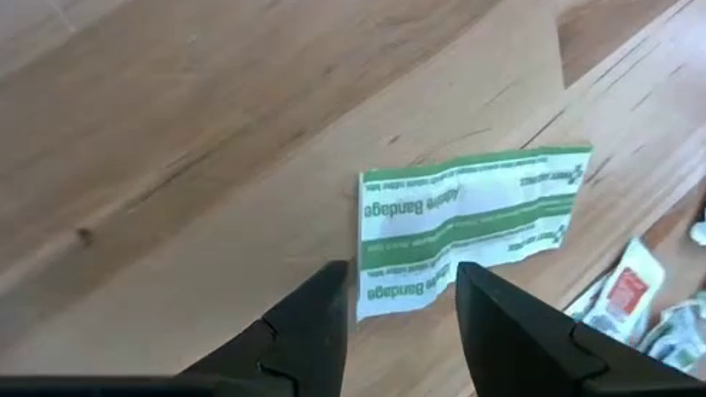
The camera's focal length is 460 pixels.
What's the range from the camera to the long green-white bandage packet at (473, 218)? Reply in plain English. 0.120 meters or so.
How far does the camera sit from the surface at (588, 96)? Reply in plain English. Depth: 0.125 meters.
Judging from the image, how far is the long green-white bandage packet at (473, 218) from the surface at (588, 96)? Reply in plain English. Best guess: 0.047 meters.
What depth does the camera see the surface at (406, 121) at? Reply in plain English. About 0.097 meters.
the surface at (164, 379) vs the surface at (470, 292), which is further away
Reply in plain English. I'd go with the surface at (470, 292).
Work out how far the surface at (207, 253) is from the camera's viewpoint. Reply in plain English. Roughly 0.085 meters.
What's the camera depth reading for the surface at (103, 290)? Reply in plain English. The depth is 0.078 meters.
